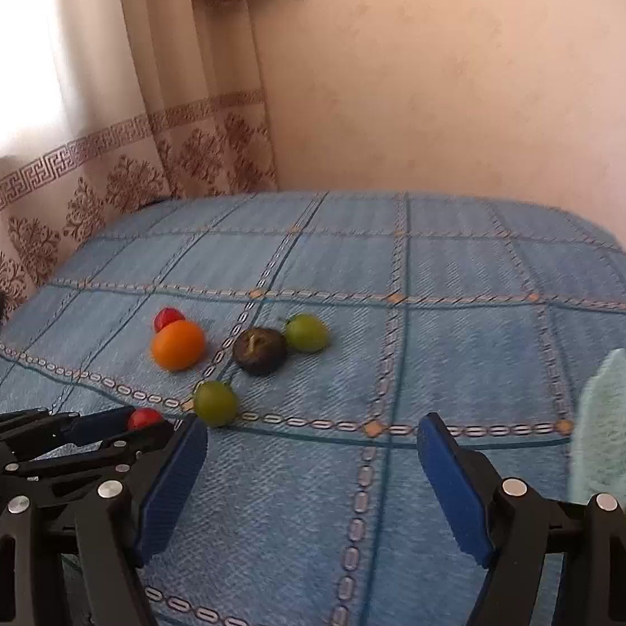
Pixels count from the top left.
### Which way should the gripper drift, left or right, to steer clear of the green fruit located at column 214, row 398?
right

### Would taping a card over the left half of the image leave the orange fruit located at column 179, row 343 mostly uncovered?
no

